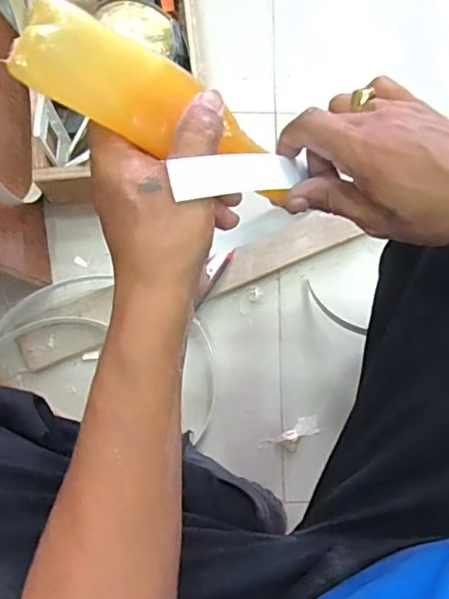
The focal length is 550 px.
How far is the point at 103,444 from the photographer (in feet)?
0.958

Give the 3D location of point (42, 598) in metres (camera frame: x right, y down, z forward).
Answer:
(-0.091, 0.150, 0.281)

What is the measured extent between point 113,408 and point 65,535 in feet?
0.225

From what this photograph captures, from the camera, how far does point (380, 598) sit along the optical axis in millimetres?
310

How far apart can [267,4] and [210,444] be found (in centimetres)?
72.1

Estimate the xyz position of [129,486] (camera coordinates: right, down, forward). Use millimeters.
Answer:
(-50, 98, 292)

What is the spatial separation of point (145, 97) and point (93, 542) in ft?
0.798

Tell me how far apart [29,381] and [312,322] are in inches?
16.17

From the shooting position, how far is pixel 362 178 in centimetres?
31.4

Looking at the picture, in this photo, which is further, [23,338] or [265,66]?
[265,66]

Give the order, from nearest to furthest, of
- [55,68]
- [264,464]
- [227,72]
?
[55,68]
[264,464]
[227,72]

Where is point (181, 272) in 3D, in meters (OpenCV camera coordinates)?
(-0.024, -0.015, 0.305)

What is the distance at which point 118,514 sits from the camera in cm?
28.9

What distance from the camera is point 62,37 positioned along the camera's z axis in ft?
0.941

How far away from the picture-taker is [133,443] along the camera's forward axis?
0.970 feet

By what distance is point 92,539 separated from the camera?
0.285 metres

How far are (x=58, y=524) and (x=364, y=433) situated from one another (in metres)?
0.246

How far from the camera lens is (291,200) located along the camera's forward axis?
0.352 m

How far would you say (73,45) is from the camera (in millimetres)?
291

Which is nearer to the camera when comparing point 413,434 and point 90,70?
point 90,70

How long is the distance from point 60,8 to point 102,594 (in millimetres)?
303

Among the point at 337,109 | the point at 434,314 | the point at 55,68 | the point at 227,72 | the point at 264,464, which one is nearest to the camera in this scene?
the point at 55,68

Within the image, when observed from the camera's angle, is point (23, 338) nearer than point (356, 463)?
No
